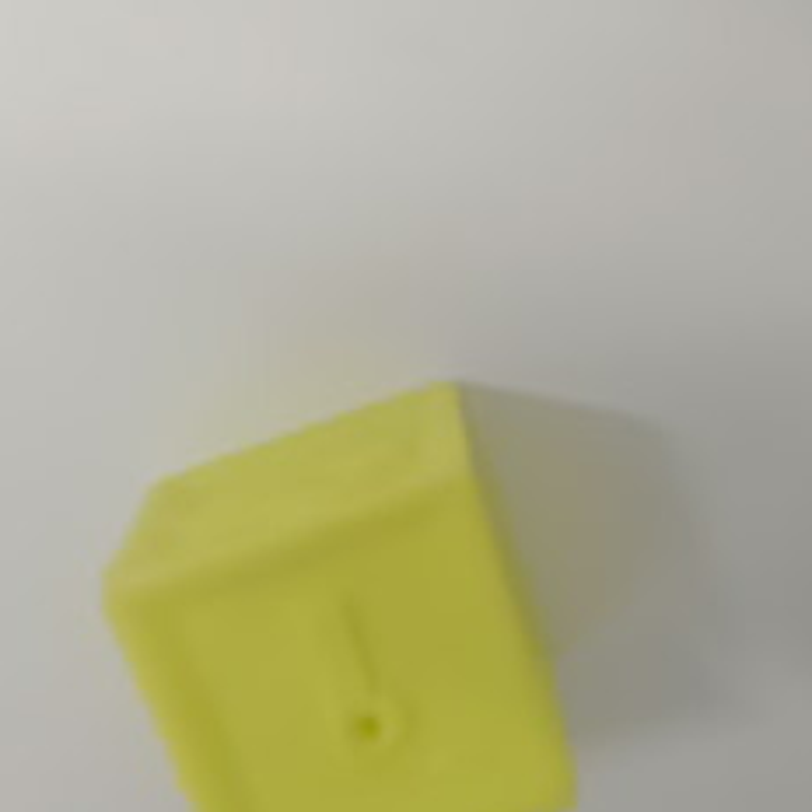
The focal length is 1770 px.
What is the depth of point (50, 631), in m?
0.296
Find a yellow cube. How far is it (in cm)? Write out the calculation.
Pixel: (309, 593)
Edge pixels: (156, 711), (519, 591)
Apparent size = sqrt((519 - 156)**2 + (711 - 591)**2) = 382 px
Physical size ~ 5.3 cm
Depth = focal length * physical size / apparent size = 1770 * 5.3 / 382 = 24.6 cm
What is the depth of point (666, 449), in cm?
28.8
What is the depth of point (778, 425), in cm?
28.7
